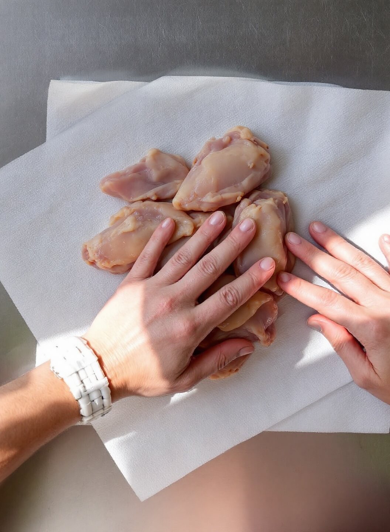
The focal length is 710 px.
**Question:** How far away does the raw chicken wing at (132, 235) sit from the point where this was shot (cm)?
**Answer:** Roughly 58.3 centimetres.

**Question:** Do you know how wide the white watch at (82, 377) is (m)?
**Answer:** Roughly 0.029 metres.

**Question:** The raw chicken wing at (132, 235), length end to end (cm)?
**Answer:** Roughly 8.9 centimetres.

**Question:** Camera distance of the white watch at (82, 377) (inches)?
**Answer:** Roughly 21.7 inches.

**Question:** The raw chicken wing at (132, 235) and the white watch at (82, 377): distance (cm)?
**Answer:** Roughly 12.2 centimetres.

